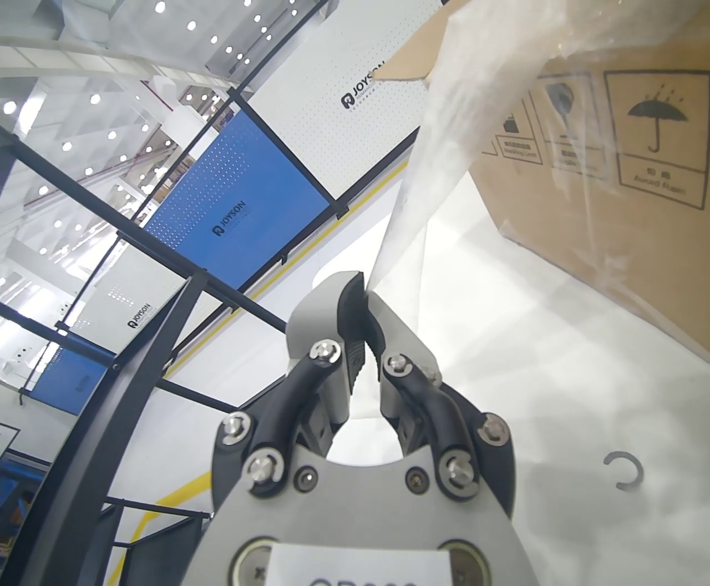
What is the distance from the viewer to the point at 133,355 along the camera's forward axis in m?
0.560

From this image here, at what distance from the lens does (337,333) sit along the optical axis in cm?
8.9

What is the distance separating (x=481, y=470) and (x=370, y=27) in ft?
7.896

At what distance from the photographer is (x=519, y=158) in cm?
15.5

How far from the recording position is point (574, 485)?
0.134 m

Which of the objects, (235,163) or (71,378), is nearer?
(235,163)

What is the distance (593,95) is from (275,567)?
162 mm

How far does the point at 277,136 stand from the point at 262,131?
10.9 centimetres

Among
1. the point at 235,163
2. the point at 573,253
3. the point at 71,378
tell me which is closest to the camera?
the point at 573,253

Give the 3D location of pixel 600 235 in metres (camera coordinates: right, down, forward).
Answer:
(0.130, -0.032, 0.139)

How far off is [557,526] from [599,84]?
20.3 cm

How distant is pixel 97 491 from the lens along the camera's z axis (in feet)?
0.723

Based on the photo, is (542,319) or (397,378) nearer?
(397,378)

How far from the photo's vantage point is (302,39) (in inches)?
66.48

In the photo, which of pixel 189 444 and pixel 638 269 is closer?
pixel 638 269

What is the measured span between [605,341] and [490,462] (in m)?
0.163

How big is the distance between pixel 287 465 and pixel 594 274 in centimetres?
21.4

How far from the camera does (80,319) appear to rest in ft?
7.811

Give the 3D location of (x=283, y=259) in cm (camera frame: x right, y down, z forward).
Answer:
(-76.9, -32.7, 257.7)

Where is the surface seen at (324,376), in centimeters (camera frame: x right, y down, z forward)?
(-1.1, 2.4, 7.8)

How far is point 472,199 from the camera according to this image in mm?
333

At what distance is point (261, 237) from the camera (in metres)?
2.369

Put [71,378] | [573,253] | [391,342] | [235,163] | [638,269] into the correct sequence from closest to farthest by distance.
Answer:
[391,342] < [638,269] < [573,253] < [235,163] < [71,378]
